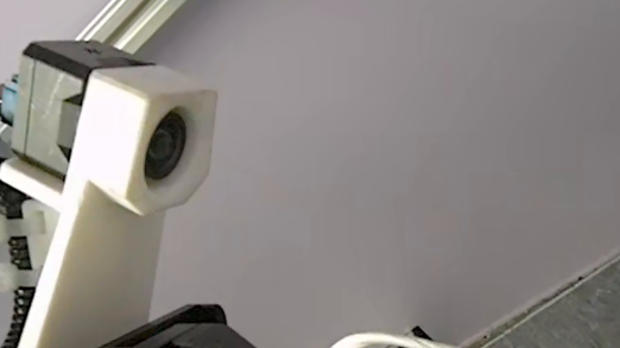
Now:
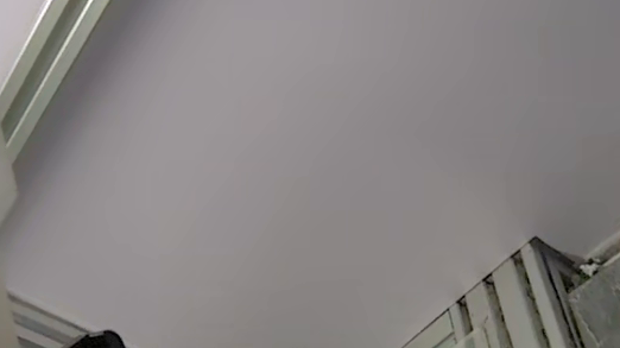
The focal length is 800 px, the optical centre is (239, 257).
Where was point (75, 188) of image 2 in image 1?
hidden
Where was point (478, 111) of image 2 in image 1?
[389, 214]
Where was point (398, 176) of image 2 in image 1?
[317, 259]
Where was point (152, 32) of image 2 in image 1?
hidden
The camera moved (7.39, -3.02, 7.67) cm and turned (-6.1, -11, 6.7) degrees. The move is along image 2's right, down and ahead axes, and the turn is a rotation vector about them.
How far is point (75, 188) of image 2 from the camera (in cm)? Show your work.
In image 1: hidden, so can't triangulate
Estimated depth ~ 56.9 cm
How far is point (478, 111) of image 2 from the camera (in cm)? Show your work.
In image 1: (389, 214)
Lens distortion: small, but non-square pixels can throw off triangulation
Estimated depth ~ 51.5 cm
